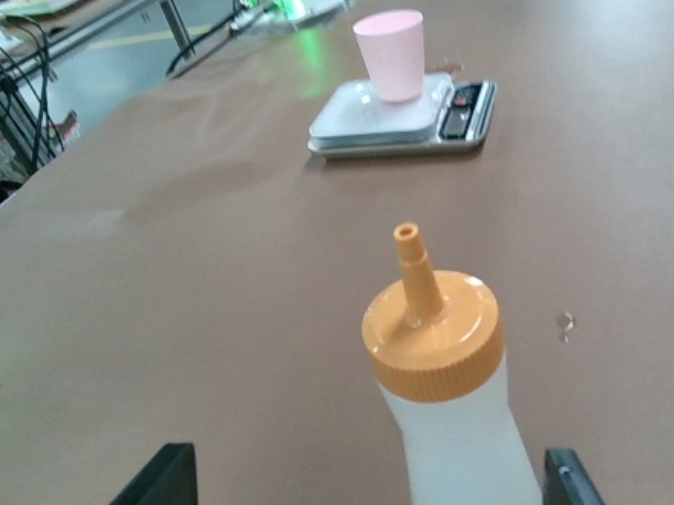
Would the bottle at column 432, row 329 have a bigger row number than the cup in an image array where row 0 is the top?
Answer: Yes.
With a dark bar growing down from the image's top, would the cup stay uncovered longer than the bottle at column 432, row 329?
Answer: No.
